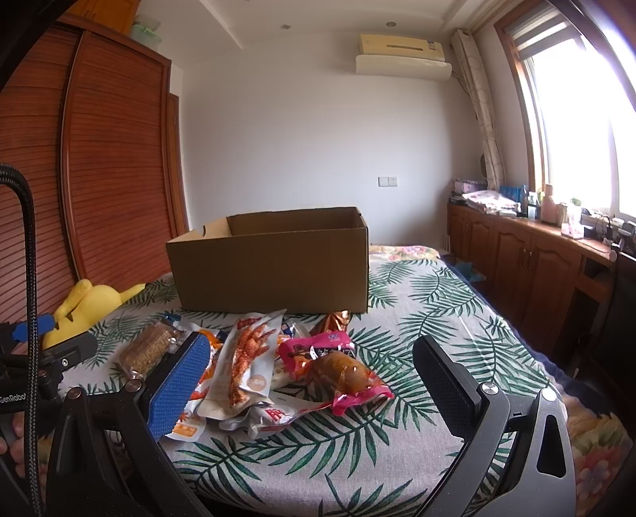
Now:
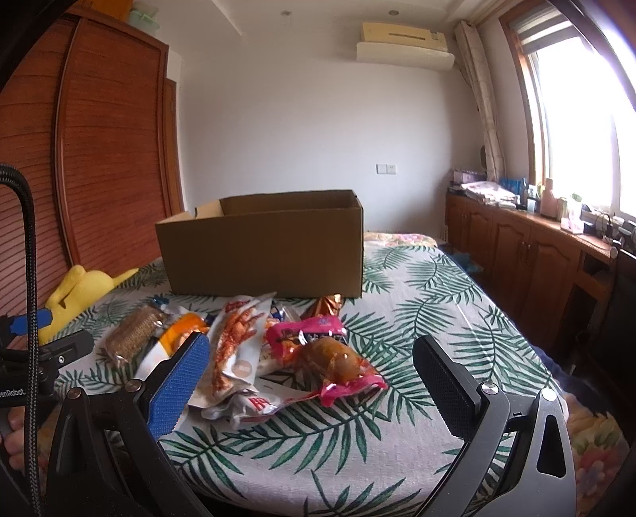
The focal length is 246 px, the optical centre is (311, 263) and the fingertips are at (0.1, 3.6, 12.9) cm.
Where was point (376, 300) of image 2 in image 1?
[381, 315]
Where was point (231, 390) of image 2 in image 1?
[248, 403]
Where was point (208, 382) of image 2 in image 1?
[224, 396]
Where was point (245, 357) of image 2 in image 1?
[259, 371]
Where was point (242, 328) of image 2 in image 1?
[255, 344]
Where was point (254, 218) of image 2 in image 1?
[263, 238]
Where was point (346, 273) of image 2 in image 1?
[352, 290]
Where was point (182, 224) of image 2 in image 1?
[191, 243]
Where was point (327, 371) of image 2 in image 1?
[338, 383]
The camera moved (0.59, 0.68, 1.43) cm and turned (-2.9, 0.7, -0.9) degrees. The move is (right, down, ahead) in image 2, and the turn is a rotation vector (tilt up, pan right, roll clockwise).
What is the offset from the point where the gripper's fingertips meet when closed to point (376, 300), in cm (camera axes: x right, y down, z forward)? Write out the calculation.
Match in image 1: (381, 315)
Lens distortion: small
Without the rotation = (381, 315) rotated by (2.9, -0.7, 0.9) degrees = (376, 303)
Shift in y = 303 − 300 = 3 px, too small to triangulate
Estimated depth ≈ 31.8 cm
Right of the camera ≈ 8.7 cm
Down from the camera ≈ 5.0 cm
Offset = (right, down, depth) − fingertips = (8.7, 5.0, 31.8) − (0.1, 3.6, 12.9) = (8.6, 1.4, 18.9) cm
Between the fingers? no
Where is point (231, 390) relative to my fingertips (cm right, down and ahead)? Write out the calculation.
Match in image 1: (248, 403)
Lens distortion: too large to triangulate
Estimated depth ≈ 16.5 cm
Right of the camera ≈ -6.1 cm
Down from the camera ≈ 9.8 cm
Offset = (right, down, depth) − fingertips = (-6.1, 9.8, 16.5) − (0.1, 3.6, 12.9) = (-6.2, 6.2, 3.6) cm
Between the fingers? no
